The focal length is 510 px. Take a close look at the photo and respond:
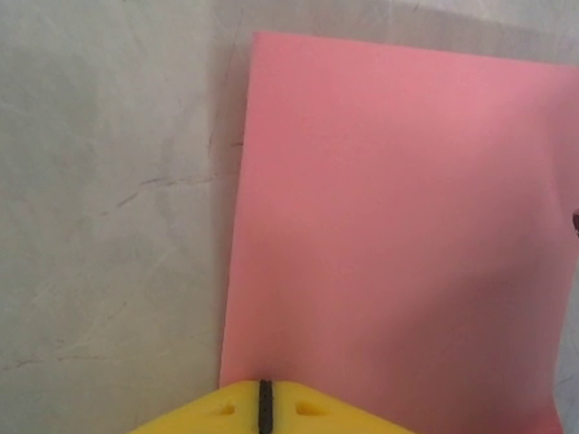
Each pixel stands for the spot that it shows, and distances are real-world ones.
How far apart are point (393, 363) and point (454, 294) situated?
0.021 meters

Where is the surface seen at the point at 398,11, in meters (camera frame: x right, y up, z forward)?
(0.021, 0.039, 0.097)

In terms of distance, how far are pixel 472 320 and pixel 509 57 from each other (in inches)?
2.35

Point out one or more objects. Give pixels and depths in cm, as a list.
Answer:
- paper [412,257]: 10.6 cm

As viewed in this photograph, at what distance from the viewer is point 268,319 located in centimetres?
9.2

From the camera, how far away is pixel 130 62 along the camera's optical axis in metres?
0.074

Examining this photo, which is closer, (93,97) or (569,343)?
(93,97)

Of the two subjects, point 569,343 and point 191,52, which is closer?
point 191,52

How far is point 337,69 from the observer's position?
0.090 meters

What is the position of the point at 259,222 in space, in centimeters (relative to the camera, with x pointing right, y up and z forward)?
(-0.5, -0.1, 8.8)

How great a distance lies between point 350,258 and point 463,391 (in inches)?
1.99

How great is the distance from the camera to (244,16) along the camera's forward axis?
0.082m

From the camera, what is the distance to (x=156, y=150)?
0.078 m

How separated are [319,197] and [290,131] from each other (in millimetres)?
13

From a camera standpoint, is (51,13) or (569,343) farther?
(569,343)

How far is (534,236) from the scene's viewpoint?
12.5 cm

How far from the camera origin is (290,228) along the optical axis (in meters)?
0.091

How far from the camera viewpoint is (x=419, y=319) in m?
0.110
